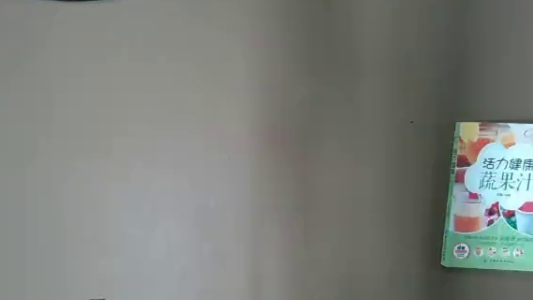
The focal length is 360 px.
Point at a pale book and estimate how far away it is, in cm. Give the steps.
Position in the image: (493, 192)
Endpoints: (486, 268), (489, 122)
Apparent size = sqrt((489 - 486)^2 + (268 - 122)^2) = 146 px
Physical size: about 24.0 cm
Depth = focal length * physical size / apparent size = 360 * 24.0 / 146 = 59.2 cm
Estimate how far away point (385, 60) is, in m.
0.570
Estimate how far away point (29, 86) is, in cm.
56.9
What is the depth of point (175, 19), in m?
0.559
